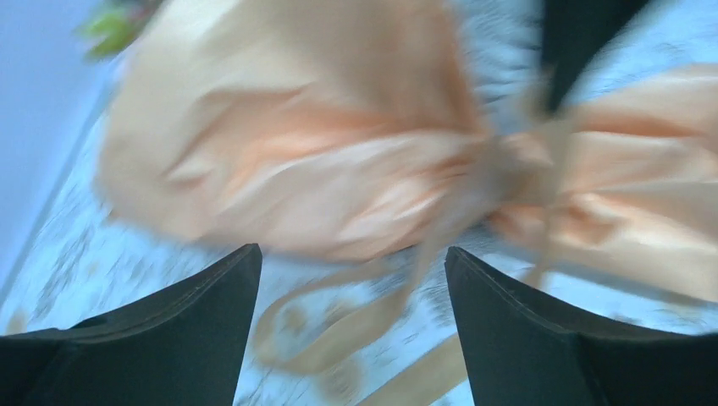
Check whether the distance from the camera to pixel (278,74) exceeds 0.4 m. No
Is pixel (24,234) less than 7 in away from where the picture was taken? No
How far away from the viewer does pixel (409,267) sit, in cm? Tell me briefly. The camera sees pixel (409,267) at a depth of 26.4 cm.
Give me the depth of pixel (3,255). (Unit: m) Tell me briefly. The estimated depth of pixel (3,255) from the camera is 0.379 m.
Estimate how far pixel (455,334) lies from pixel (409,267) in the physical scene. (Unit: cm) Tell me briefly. Pixel (409,267) and pixel (455,334) are 5.5 cm apart.
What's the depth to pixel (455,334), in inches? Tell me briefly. Along the camera's viewing axis, pixel (455,334) is 9.6 in out.
